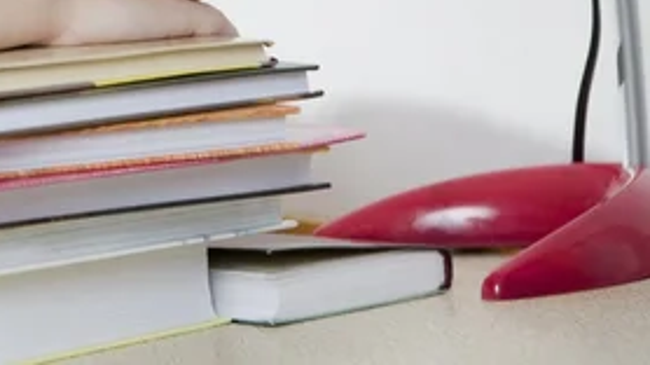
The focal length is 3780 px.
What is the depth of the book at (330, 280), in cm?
121.9
